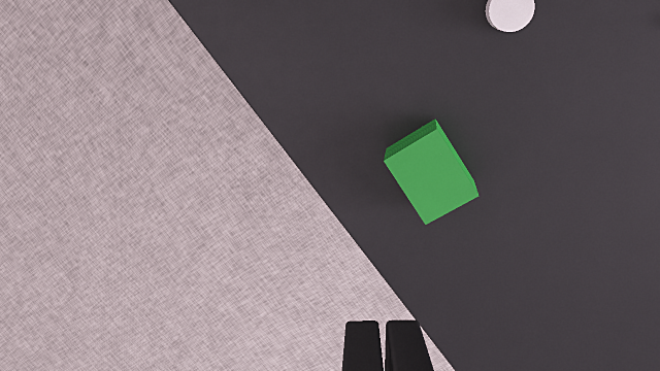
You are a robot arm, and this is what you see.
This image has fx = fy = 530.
Does the block lie on the left-hand or right-hand side of the gripper? Answer: right
Determine whether the spot at pixel [493, 17] or the spot at pixel [622, 234] is closer to the gripper's fingertip. Answer: the spot at pixel [493, 17]
left/right + up/down from the gripper's centerline to the cylinder Answer: 0.107 m right; 0.035 m up
Does the spot at pixel [561, 66] lie on the left-hand or right-hand side of the gripper? Answer: right
Along the gripper's pointing direction, how far is the fingertip plane from the block? Answer: approx. 0.245 m
depth of the cylinder Answer: approx. 0.363 m
